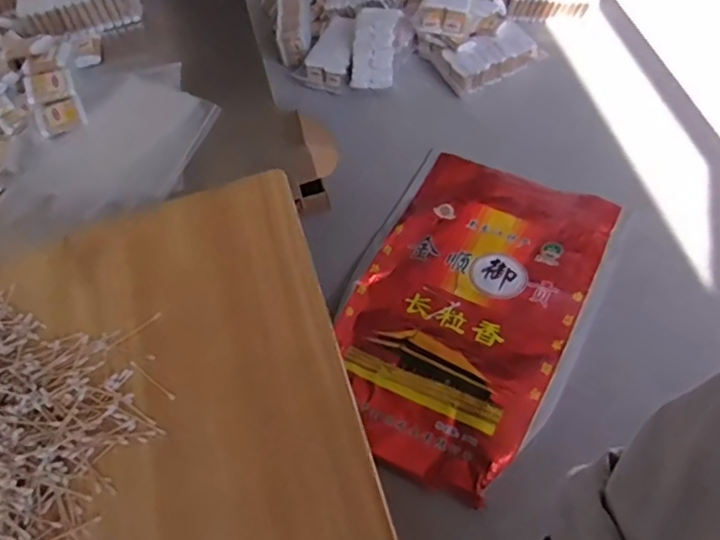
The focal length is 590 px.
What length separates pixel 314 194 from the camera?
1319 mm

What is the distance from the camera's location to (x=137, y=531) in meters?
0.54

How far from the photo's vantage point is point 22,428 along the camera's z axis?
1.859ft

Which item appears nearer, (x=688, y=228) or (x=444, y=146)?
(x=688, y=228)

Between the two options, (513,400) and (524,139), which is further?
(524,139)

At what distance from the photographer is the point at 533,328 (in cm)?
116.6

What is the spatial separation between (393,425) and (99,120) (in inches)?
29.11

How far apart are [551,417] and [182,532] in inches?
26.69

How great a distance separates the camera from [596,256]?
4.014ft

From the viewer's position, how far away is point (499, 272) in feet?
4.07

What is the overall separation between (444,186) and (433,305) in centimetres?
30.1

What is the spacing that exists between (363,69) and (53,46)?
0.78 meters

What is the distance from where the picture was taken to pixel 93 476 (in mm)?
567

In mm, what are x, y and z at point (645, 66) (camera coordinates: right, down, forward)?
(707, -505, 1508)

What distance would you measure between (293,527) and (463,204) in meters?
0.95

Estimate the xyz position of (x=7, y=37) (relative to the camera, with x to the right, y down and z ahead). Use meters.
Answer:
(-0.647, -0.426, 1.048)

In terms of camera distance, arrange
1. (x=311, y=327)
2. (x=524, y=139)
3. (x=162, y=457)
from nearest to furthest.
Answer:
(x=162, y=457)
(x=311, y=327)
(x=524, y=139)

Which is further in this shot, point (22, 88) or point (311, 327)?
point (22, 88)

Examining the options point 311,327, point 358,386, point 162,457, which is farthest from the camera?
point 358,386

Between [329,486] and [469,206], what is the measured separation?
0.90 metres

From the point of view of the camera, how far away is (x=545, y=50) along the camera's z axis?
4.998 feet

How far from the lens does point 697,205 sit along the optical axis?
1.25 meters

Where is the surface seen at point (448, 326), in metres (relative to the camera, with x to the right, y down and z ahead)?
(0.176, 0.114, 1.190)
